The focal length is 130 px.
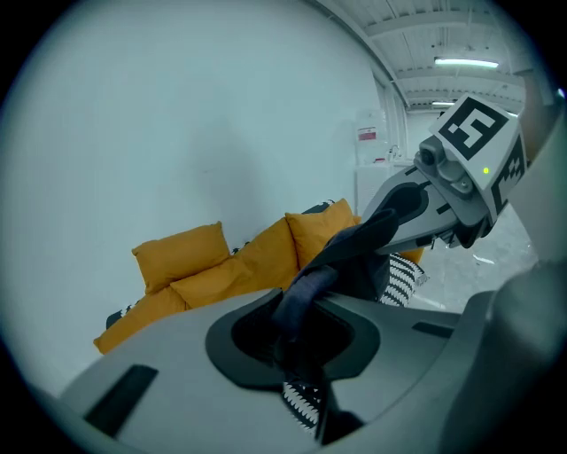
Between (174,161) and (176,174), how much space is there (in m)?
0.05

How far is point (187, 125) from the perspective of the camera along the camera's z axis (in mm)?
377

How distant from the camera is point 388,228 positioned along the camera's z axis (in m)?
0.07

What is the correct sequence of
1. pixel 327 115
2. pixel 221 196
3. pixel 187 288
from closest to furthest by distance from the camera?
pixel 187 288 → pixel 221 196 → pixel 327 115

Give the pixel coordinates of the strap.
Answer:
[306,288]

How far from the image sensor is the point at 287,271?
56.5 centimetres

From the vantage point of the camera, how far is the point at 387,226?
0.07 m

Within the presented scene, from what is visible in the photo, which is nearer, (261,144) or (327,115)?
(261,144)

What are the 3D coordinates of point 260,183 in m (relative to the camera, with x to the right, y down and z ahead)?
(-0.122, -0.205, 0.627)

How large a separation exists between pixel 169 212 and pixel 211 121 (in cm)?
40.0

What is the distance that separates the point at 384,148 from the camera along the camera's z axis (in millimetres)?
920

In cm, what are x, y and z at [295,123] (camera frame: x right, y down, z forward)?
(5.9, -58.7, 66.3)

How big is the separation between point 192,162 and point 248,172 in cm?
24.2

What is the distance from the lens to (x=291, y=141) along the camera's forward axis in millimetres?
680

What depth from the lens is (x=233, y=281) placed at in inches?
16.49

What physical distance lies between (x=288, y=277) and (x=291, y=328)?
0.50 metres

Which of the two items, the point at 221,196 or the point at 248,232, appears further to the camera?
the point at 248,232

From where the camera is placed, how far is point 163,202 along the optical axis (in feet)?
1.30
